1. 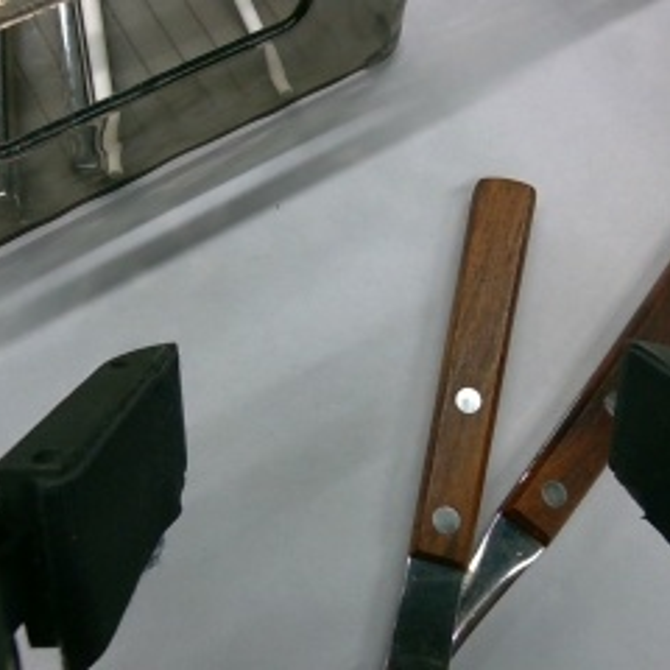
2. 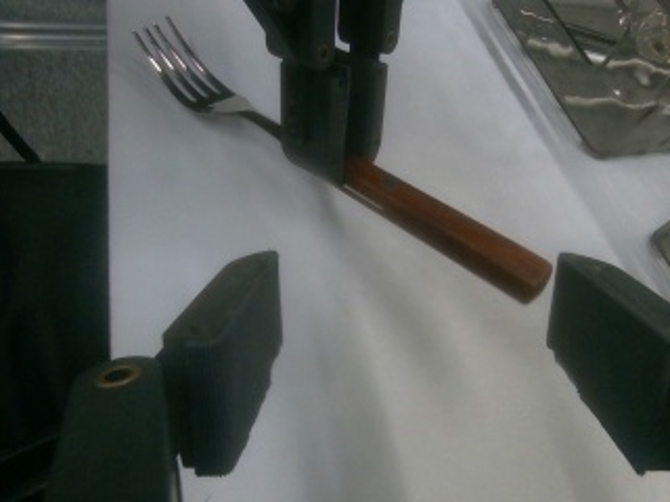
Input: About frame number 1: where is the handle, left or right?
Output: right
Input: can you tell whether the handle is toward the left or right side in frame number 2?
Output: right
